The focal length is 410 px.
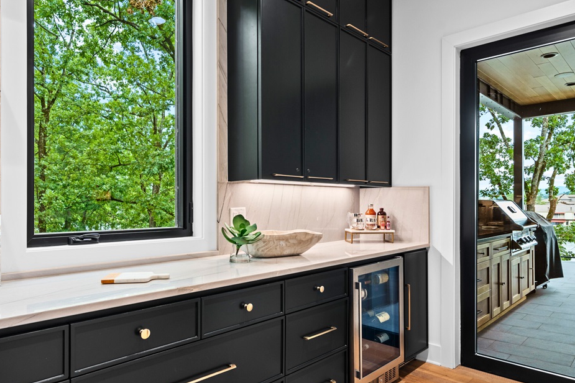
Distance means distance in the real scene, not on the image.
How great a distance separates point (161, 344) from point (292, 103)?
5.03ft

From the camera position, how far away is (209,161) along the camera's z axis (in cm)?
236

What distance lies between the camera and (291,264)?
1972 millimetres

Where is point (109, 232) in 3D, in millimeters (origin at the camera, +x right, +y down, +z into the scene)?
(-877, 203, 2018)

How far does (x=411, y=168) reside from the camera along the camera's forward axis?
316 cm

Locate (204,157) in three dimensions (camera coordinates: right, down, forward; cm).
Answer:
(-47, -19, 234)

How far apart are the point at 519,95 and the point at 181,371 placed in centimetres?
265

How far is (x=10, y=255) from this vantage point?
1.63 meters

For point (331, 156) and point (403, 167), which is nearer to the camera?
point (331, 156)

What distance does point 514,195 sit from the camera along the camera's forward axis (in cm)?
277

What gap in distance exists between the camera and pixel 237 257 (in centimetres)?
209

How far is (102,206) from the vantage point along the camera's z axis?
79.5 inches

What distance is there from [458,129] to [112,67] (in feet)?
7.52

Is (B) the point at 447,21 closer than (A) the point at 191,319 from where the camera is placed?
No

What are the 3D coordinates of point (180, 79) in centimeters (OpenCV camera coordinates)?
(-62, -65, 237)

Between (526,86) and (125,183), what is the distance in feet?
8.43

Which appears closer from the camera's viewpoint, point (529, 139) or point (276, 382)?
point (276, 382)

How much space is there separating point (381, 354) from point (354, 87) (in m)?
1.78

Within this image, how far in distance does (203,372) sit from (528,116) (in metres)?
2.52

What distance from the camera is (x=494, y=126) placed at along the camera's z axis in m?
2.87

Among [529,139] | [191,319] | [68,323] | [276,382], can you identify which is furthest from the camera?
[529,139]

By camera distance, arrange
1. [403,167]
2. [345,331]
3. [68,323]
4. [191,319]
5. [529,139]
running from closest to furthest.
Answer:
[68,323] → [191,319] → [345,331] → [529,139] → [403,167]

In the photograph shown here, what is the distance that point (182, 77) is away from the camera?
237cm
